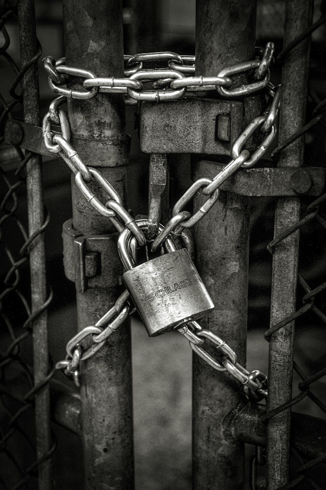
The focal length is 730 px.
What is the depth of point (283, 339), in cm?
56.8
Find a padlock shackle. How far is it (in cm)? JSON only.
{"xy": [126, 242], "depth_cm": 54.3}
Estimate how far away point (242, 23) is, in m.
0.524
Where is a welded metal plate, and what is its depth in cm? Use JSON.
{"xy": [190, 126], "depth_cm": 53.7}
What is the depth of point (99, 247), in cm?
58.0
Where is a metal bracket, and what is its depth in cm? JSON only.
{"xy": [86, 145], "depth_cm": 56.2}
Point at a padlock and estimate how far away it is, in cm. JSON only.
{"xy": [163, 286], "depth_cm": 53.3}
